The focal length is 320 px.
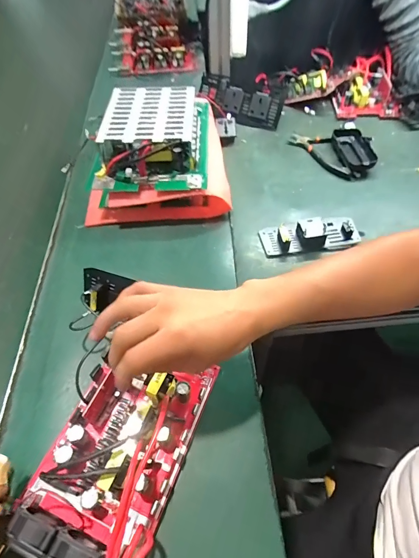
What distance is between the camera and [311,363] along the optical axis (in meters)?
0.55

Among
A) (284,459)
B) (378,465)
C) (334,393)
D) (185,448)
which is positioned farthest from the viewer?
(284,459)

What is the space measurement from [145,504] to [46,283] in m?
0.31

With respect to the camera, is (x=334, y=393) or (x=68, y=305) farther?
(x=334, y=393)

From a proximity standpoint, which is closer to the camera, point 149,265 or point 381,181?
point 149,265

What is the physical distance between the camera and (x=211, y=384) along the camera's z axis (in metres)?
0.37

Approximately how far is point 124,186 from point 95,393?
298mm

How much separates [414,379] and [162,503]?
0.41m

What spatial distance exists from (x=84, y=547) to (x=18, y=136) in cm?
75.6

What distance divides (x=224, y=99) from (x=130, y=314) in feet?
1.87

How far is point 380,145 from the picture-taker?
61.0 centimetres

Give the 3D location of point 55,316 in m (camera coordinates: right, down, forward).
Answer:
(-0.205, 0.050, 0.432)

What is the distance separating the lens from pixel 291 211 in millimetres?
540

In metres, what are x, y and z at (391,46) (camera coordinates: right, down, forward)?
(0.390, -0.499, 0.695)

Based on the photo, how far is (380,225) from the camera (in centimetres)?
50.9

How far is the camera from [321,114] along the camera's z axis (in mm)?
682

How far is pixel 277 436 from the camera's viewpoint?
95.1 centimetres

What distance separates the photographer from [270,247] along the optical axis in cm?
48.1

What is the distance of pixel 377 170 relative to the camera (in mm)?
566

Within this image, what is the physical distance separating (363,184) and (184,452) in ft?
1.65

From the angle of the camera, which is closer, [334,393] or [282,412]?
[334,393]

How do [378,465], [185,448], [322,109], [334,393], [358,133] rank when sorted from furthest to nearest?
[322,109]
[358,133]
[334,393]
[378,465]
[185,448]

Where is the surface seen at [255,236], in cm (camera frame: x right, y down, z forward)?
(7.1, -6.7, 50.4)
